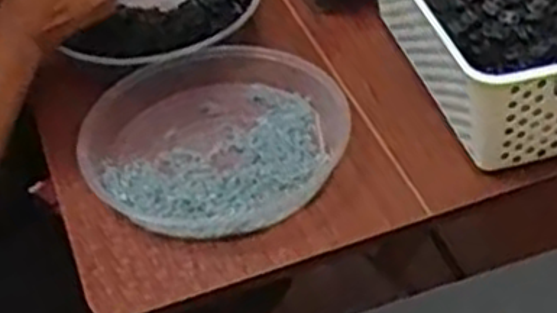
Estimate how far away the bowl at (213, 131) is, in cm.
87.1
